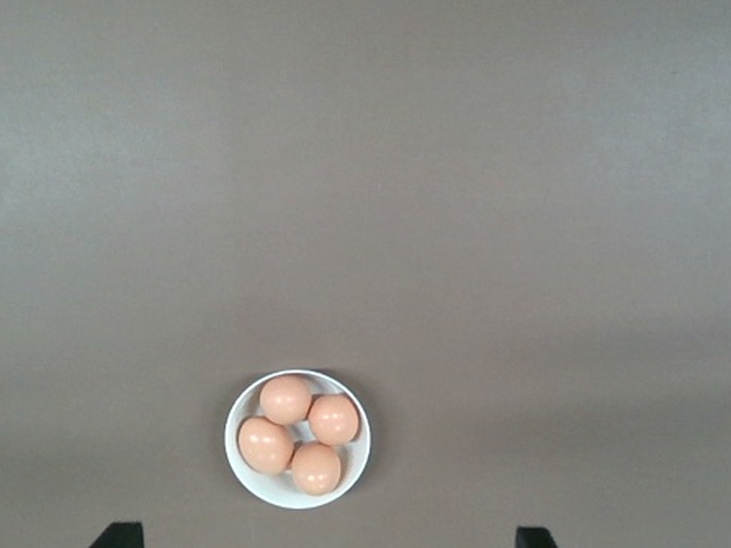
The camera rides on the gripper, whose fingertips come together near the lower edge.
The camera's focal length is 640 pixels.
**Question:** What is the depth gap between the gripper fingertips and the bowl at (247,480), along the approach direction only? Roughly is fine. Use a full sentence.
**Answer:** Measured along the approach axis, the fingertips are short of the bowl at (247,480) by 351 mm.

**Question:** How far do the fingertips need to slide left or right to match up with the bowl at (247,480)? Roughly is fine. Use a full sentence.
**Answer:** I need to move sideways to line up with the bowl at (247,480), and the move is 93 mm left.

